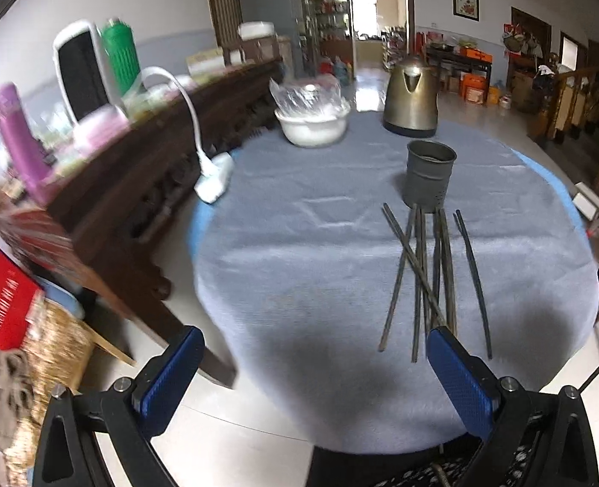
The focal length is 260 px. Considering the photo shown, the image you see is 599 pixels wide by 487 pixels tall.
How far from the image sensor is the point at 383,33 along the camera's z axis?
3436mm

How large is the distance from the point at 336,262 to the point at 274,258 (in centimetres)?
8.7

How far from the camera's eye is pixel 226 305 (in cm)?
32.9

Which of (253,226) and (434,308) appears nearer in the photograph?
(434,308)

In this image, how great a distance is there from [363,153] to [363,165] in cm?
6.1

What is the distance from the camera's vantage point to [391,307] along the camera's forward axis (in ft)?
0.961

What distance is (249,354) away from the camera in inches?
11.58

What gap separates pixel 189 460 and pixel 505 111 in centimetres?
494.1

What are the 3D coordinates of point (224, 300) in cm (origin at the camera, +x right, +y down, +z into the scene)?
(-10.0, 7.5, 33.4)

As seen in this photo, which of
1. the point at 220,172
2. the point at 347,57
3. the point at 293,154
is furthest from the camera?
the point at 347,57

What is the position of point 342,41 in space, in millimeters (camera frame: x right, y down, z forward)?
(670, -3438, 3446)

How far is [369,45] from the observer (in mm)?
3752

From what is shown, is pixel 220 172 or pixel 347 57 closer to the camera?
pixel 220 172

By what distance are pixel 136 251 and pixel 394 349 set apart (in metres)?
0.440

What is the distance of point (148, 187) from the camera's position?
42.1cm

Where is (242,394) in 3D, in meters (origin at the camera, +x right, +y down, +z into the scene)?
(-0.185, 0.470, 0.716)

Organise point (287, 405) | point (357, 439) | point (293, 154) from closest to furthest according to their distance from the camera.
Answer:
1. point (357, 439)
2. point (287, 405)
3. point (293, 154)

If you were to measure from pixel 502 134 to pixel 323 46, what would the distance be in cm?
315.0

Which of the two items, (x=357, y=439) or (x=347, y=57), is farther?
(x=347, y=57)

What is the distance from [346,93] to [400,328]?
11.975 feet

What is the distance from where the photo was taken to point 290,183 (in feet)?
1.658

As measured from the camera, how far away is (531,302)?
252mm

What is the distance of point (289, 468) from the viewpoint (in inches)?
20.93
